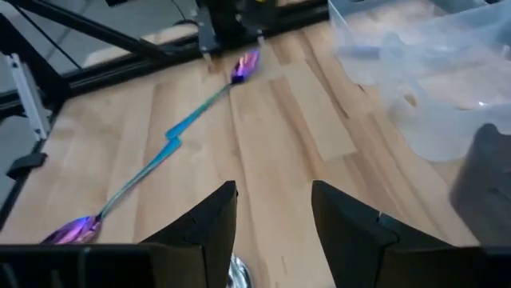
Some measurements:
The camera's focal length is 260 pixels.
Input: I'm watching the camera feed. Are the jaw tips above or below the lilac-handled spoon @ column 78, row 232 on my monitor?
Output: Above.
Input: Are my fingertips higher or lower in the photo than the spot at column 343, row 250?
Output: Higher.
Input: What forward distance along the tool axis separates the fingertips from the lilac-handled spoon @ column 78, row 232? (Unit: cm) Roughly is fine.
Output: 14 cm.
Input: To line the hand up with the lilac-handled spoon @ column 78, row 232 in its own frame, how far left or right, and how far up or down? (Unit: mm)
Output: 207 mm left, 137 mm down.
